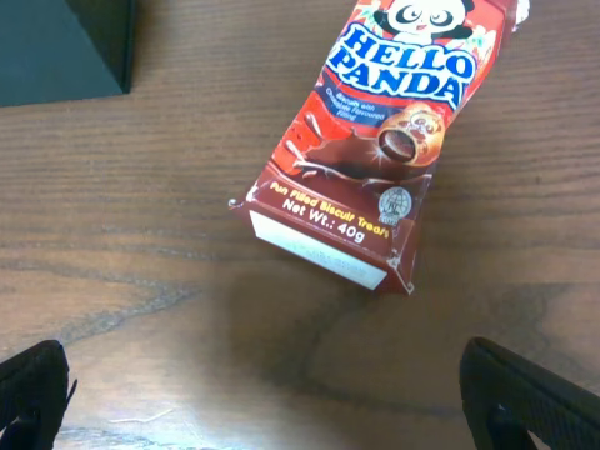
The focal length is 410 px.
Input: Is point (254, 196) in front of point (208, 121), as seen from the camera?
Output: Yep.
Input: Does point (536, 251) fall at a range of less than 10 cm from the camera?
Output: Nope.
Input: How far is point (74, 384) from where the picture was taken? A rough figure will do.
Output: Roughly 16 cm.
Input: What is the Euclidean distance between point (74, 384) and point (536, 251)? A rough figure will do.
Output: Roughly 21 cm.
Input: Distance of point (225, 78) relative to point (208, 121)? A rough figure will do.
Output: Roughly 3 cm.
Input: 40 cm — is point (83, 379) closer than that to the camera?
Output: Yep.
